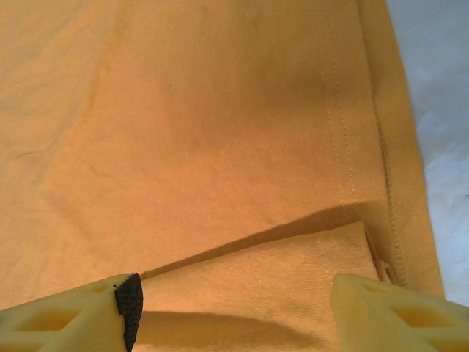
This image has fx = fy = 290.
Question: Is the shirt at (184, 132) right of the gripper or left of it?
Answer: Left

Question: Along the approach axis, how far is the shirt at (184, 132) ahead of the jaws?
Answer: Approx. 11.4 cm

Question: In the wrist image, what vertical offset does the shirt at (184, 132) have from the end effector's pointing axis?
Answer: Up by 1.8 cm

